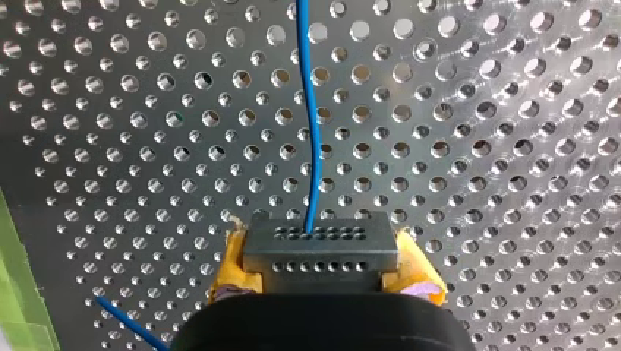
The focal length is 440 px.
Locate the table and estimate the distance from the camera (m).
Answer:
(514, 110), 0.216 m

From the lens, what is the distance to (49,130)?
25.0cm

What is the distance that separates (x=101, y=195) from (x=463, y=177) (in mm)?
209

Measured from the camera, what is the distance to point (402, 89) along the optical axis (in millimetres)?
217

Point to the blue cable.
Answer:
[317,146]

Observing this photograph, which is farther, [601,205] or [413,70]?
[601,205]

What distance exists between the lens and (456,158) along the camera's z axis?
230 mm

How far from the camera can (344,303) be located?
8.0 centimetres

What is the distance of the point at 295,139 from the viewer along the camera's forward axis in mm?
236

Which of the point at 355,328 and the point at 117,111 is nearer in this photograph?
the point at 355,328

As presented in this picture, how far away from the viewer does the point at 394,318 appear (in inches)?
3.03

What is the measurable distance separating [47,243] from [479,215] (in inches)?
10.61

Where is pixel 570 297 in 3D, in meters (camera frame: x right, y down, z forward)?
(0.153, 0.065, 0.263)

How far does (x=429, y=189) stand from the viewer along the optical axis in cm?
24.0

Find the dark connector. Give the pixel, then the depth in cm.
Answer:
(322, 243), 12.0 cm

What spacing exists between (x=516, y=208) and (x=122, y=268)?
9.71 inches

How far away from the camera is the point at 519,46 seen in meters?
0.20

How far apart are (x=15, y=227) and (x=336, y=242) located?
257 mm

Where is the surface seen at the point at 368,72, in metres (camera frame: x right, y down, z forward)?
(0.027, -0.057, 0.216)
